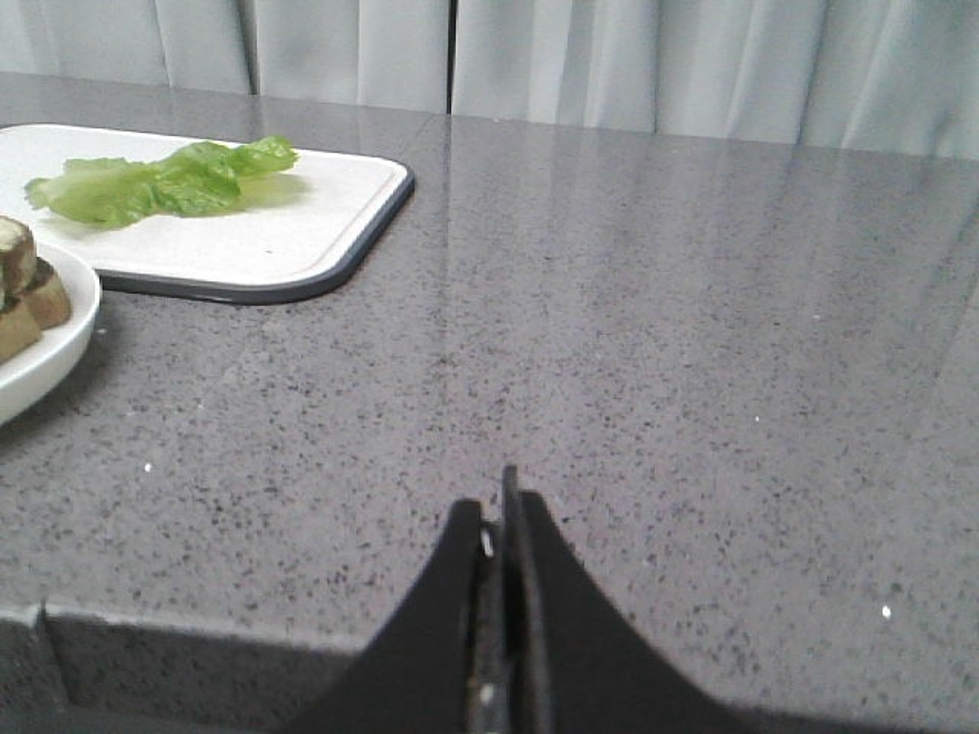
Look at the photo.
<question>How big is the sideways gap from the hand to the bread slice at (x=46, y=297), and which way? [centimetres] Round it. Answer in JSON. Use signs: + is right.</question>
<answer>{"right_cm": -18}</answer>
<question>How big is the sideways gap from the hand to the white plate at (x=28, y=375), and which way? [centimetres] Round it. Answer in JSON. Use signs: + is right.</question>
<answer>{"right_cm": -15}</answer>
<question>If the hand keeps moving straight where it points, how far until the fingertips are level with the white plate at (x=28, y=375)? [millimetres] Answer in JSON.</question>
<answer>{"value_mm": 130}</answer>
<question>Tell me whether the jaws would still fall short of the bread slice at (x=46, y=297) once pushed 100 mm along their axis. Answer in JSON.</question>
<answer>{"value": true}</answer>
